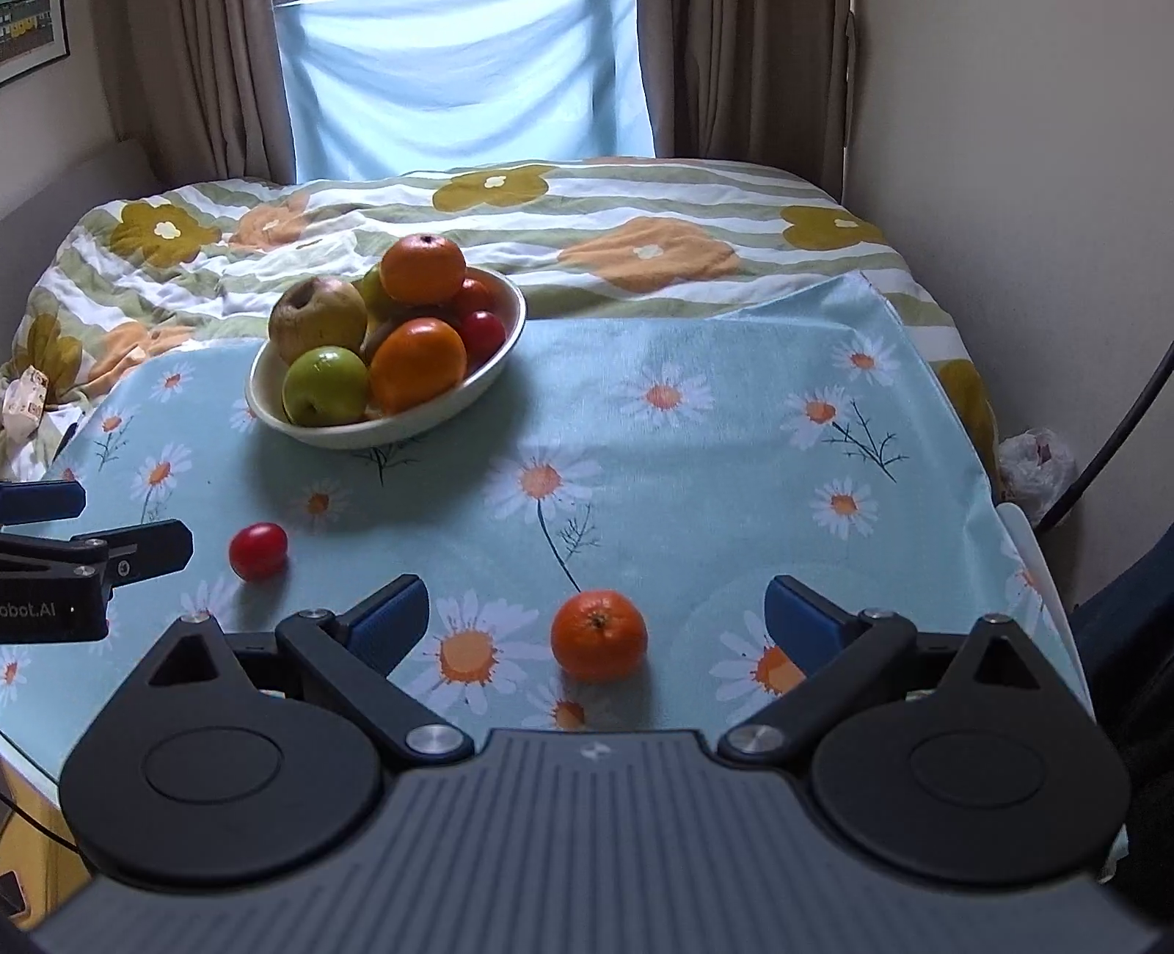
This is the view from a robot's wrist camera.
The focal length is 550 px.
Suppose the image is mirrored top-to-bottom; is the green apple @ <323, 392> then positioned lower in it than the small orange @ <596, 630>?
Yes

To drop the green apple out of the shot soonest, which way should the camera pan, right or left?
Right

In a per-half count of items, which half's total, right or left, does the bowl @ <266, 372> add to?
Left

